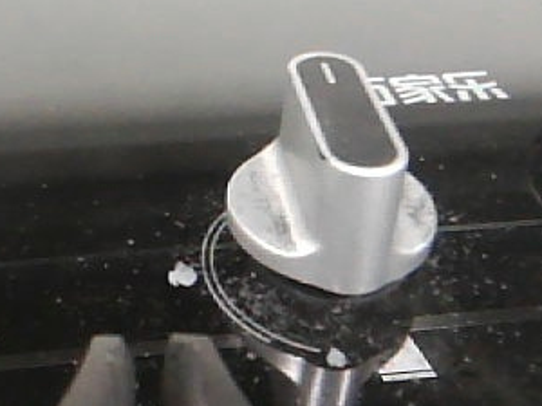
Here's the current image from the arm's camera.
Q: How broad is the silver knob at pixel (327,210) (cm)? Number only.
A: 3.7
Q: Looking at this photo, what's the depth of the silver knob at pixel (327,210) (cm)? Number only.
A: 16.0
